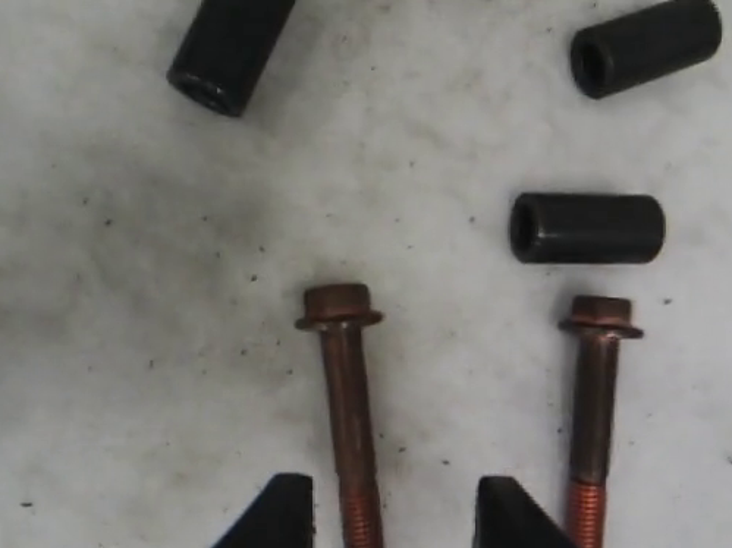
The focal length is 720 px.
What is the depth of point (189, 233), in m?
0.17
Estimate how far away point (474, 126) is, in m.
0.18
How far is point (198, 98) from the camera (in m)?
0.16
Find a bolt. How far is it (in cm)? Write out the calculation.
Pixel: (341, 311)
Edge pixels: (338, 284), (343, 541)
Apparent span = √((343 − 338)² + (541 − 284)²) = 257 px
Physical span ≈ 5.9 cm
Distance = focal length × physical span / apparent span = 720 × 5.9 / 257 = 16.5 cm
